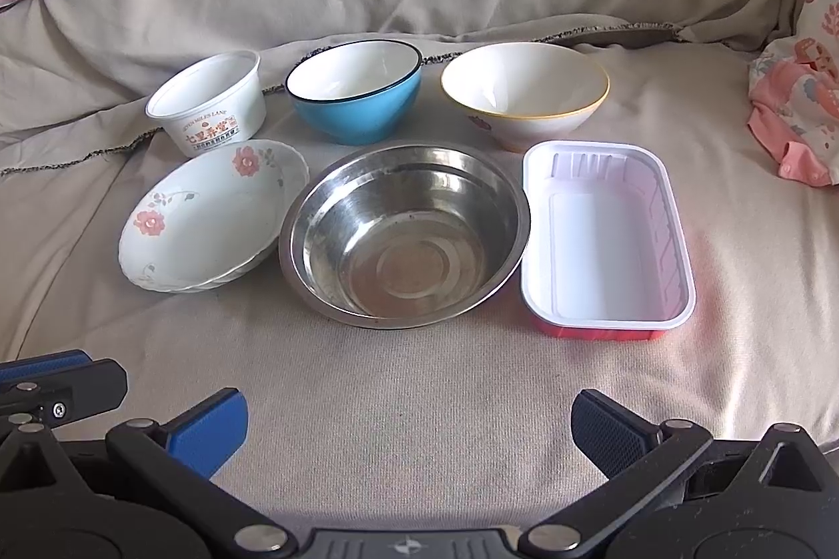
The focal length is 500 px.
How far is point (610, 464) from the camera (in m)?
0.102
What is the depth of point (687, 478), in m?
0.067
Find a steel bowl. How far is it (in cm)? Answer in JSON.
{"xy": [407, 232], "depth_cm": 38.8}
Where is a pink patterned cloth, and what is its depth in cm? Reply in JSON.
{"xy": [814, 127], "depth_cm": 38.4}
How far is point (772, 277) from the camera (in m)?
0.312
